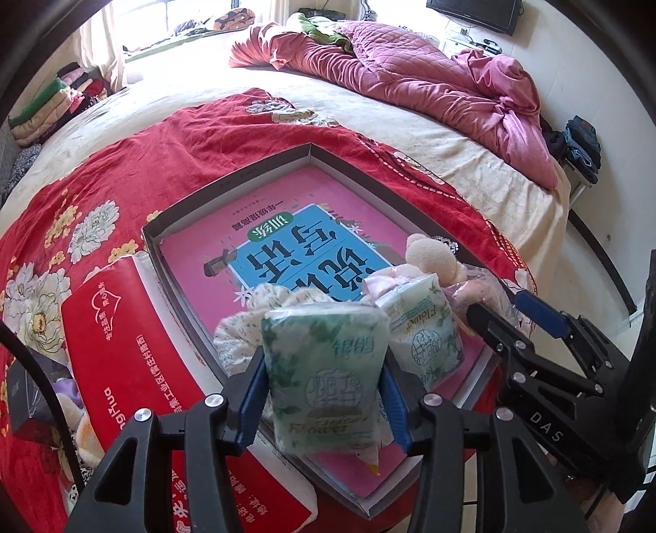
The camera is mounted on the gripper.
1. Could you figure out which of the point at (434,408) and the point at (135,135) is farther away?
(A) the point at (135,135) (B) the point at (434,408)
A
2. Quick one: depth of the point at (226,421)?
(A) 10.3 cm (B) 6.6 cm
B
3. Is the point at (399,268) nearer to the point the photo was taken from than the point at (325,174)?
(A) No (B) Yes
B
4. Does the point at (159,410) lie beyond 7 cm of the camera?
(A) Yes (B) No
A
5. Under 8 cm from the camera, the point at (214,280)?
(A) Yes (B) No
B
